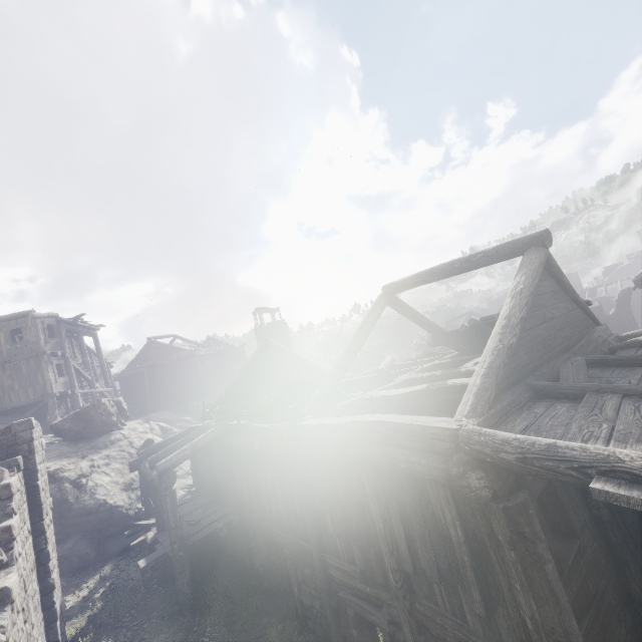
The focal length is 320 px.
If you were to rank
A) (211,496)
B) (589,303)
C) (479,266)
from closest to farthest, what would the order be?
(479,266) → (589,303) → (211,496)

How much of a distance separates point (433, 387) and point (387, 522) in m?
2.95

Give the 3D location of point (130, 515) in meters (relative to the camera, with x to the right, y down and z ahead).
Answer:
(-9.03, 9.22, 15.24)

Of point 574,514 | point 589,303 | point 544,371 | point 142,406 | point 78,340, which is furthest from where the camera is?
point 142,406

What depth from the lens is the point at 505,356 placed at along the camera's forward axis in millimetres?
5309

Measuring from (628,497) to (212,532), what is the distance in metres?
11.2

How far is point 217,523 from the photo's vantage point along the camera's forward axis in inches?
431

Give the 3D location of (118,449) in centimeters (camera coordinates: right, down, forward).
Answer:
(-1108, 706, 1759)

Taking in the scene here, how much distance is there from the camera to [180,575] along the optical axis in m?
9.68

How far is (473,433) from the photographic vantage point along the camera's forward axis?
418 centimetres

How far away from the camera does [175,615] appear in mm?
9641

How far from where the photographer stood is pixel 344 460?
6.35m

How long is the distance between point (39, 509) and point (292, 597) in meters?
7.52

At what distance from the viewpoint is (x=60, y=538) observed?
13.7 meters

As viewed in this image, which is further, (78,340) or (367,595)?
(78,340)

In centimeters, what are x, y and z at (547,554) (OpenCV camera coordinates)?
(270, 279, 383)

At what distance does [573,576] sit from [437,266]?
278 inches

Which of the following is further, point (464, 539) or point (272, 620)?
point (272, 620)

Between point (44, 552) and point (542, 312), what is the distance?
547 inches

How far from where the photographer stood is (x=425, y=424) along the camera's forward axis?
15.9 feet

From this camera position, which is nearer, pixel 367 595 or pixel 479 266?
pixel 367 595

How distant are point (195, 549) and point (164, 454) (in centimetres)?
377

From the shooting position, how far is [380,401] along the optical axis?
8570mm
